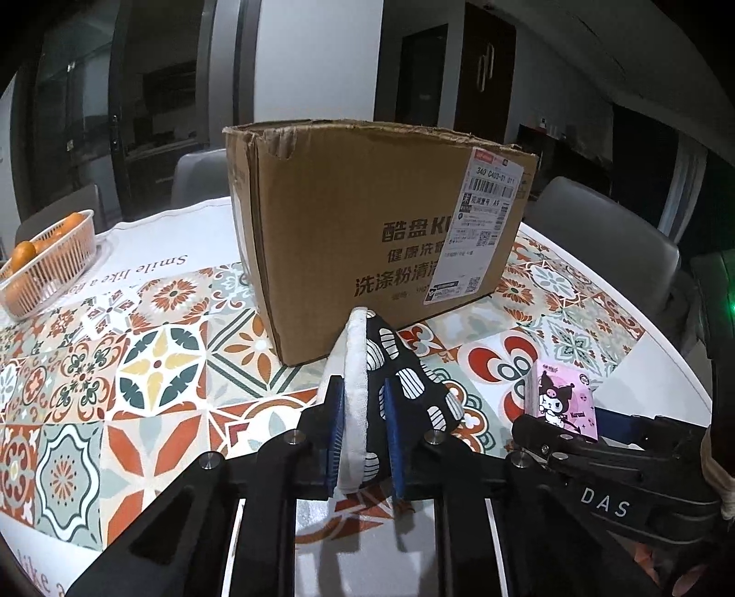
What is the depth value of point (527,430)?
4.9 in
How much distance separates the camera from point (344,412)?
4.3 in
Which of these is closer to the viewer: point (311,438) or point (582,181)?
Point (311,438)
